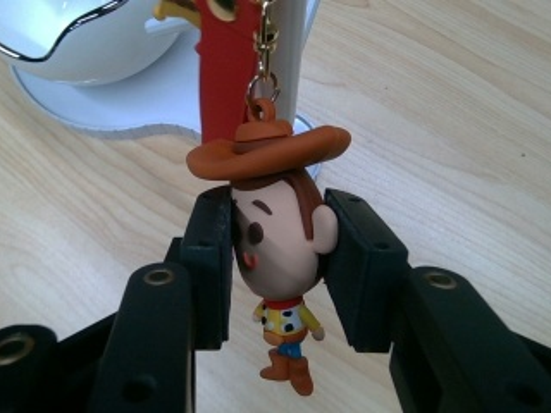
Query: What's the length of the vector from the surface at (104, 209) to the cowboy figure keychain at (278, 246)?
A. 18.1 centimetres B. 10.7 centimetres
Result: A. 18.1 centimetres
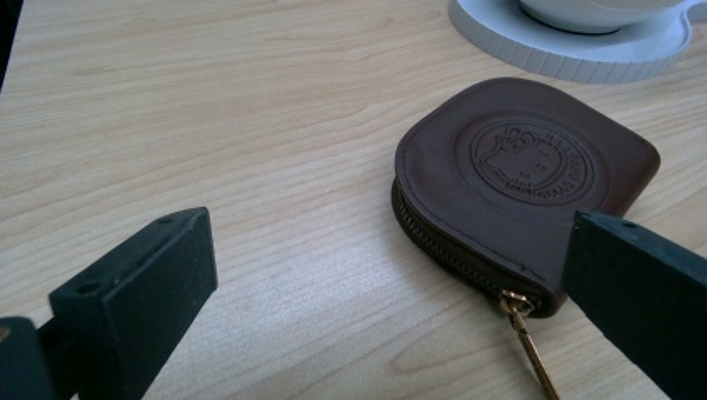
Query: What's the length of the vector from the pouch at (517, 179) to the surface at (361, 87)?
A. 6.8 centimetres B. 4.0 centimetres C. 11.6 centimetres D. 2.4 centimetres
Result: C. 11.6 centimetres
